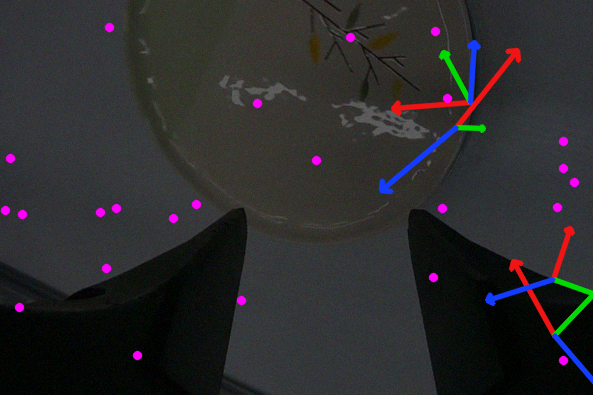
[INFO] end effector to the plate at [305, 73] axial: 11.0cm
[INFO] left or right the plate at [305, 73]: Left
